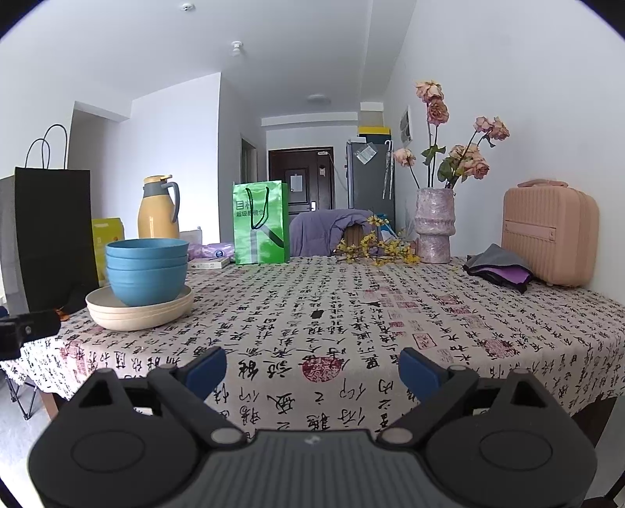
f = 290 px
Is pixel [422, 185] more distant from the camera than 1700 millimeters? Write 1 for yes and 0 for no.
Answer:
1
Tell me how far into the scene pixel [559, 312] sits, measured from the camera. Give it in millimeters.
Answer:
~378 millimeters
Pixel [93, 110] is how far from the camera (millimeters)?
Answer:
~2252 millimeters
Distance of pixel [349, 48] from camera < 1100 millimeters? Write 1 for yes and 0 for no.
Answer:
0
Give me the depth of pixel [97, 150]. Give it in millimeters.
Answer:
~2938 millimeters
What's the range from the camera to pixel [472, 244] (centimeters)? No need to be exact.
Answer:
~129 centimeters
